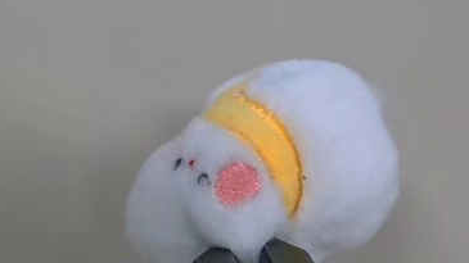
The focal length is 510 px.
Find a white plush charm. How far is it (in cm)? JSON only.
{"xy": [293, 159], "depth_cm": 9.8}
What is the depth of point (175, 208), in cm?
10.1
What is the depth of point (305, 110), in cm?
10.0
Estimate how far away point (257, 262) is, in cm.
8.8
